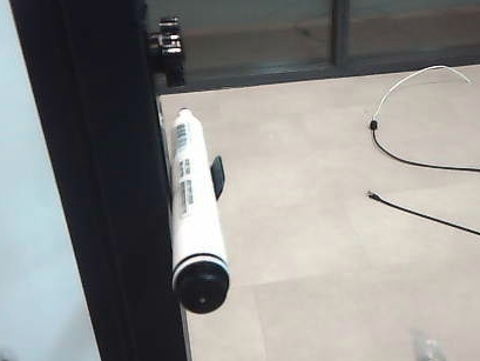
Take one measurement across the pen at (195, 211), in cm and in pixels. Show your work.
Real size: about 1.5 cm
Edges: (173, 212), (219, 211)
Size in the image = sqrt((219 - 173)^2 + (212 - 211)^2) = 46 px
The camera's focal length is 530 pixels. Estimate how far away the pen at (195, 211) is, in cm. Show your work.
Depth = focal length * real size / size in the image = 530 * 1.5 / 46 = 17.3 cm
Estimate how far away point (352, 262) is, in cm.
137.0
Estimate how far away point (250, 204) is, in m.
1.597
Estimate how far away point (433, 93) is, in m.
2.258
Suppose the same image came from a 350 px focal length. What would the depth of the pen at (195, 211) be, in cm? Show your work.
Depth = focal length * real size / size in the image = 350 * 1.5 / 46 = 11.4 cm
